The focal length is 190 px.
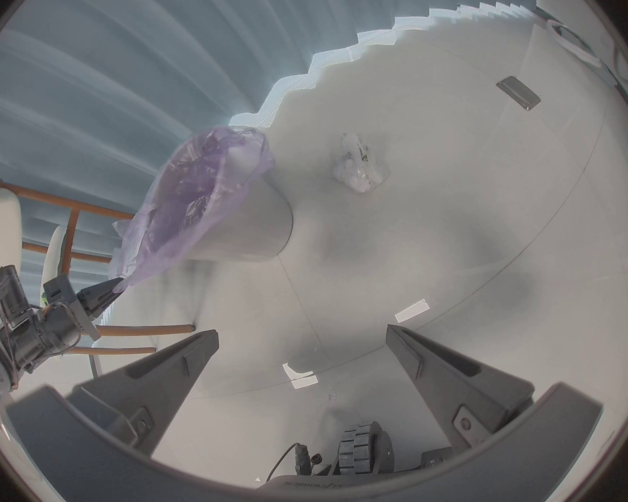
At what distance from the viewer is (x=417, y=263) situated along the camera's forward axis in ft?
1.037

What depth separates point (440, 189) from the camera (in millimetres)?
312

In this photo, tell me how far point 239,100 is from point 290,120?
0.606 ft

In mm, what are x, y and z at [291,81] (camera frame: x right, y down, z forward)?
(-74, -606, 508)

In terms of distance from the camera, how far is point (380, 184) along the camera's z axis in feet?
1.140

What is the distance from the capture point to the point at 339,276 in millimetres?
370

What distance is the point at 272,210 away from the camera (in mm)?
339

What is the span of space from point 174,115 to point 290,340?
0.696 metres

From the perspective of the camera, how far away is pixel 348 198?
1.264 feet

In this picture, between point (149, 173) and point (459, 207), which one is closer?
point (459, 207)

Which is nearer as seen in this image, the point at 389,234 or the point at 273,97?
the point at 389,234

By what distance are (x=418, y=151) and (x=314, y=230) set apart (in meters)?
0.289

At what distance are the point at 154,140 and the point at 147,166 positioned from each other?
9.3cm

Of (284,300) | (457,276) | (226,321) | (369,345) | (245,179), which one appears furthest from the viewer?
(226,321)

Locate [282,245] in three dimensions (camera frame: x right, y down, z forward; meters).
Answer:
(-0.073, -0.012, 0.416)

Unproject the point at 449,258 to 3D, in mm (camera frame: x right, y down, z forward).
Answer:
(247, 15, 293)

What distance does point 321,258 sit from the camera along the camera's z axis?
39.0 centimetres

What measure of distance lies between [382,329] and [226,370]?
0.447 metres

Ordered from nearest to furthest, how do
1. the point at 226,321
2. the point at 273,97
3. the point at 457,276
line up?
the point at 457,276 → the point at 226,321 → the point at 273,97

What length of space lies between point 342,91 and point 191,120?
47.6 cm

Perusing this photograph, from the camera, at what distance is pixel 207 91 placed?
0.417 metres

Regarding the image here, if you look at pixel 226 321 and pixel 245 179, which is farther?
pixel 226 321

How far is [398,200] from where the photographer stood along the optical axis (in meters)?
0.343
